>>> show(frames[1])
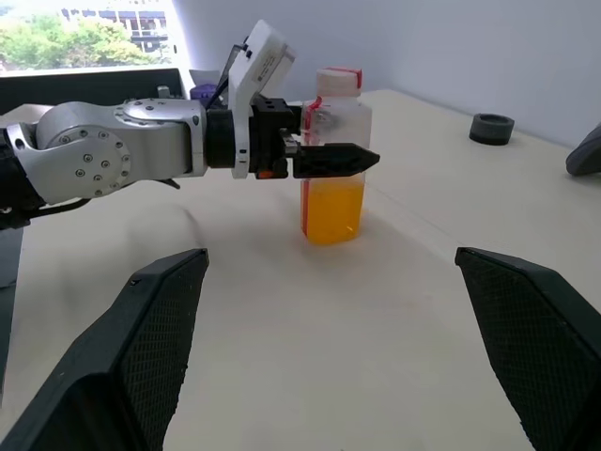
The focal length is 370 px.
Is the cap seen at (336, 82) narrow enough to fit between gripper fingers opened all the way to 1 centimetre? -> No
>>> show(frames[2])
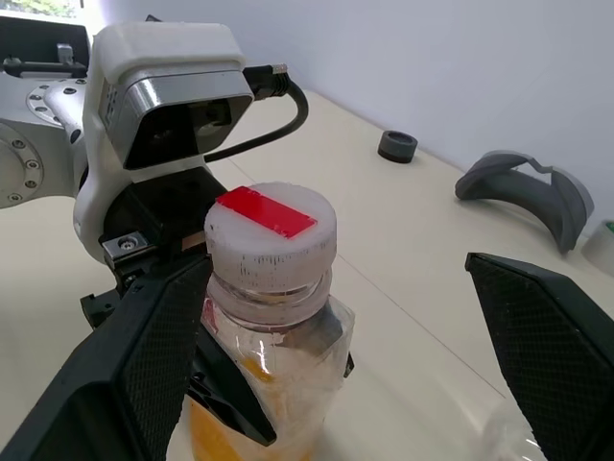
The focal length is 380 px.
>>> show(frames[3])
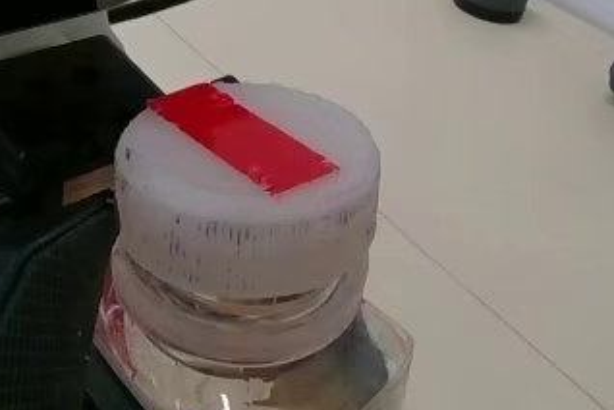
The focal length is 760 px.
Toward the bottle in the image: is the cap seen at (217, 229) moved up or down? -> Down
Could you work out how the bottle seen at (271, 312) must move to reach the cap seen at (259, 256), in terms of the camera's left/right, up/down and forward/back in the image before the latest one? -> 0 centimetres left, 2 centimetres up and 1 centimetre back
